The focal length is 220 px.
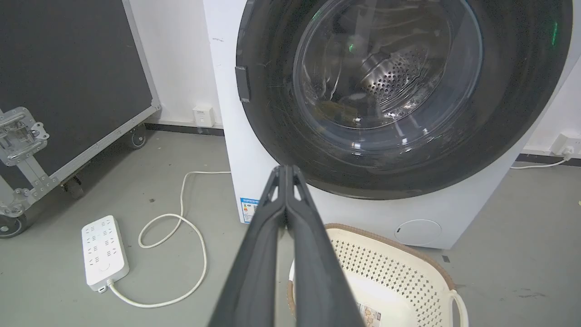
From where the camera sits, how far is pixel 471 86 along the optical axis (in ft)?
1.18

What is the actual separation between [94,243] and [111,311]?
22.6cm

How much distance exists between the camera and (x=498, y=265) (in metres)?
0.59

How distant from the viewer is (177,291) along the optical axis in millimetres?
550

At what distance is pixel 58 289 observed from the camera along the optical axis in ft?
1.80

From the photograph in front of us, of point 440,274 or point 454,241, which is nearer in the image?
point 440,274

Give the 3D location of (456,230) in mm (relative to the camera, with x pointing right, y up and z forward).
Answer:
(432, -186, 554)

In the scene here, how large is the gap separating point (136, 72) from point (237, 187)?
81.5 centimetres

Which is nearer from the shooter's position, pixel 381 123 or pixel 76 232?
pixel 381 123

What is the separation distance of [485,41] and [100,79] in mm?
1123

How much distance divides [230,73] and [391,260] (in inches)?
21.14

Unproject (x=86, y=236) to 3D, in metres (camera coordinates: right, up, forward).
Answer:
(-0.621, -0.239, 0.656)

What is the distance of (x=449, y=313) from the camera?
0.39 m

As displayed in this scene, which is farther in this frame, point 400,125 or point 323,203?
point 323,203

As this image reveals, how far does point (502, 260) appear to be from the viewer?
60.3 centimetres

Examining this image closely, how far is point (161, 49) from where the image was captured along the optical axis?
0.98m

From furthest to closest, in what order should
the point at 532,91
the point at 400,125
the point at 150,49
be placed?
1. the point at 150,49
2. the point at 400,125
3. the point at 532,91

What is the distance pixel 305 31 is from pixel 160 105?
1.05m

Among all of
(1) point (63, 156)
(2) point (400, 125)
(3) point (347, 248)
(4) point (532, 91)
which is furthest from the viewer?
(1) point (63, 156)

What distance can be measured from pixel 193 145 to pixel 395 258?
3.339ft

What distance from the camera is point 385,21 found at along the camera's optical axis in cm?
35.4

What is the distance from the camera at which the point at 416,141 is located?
0.42 meters

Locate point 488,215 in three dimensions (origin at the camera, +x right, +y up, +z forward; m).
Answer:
(0.688, -0.194, 0.733)
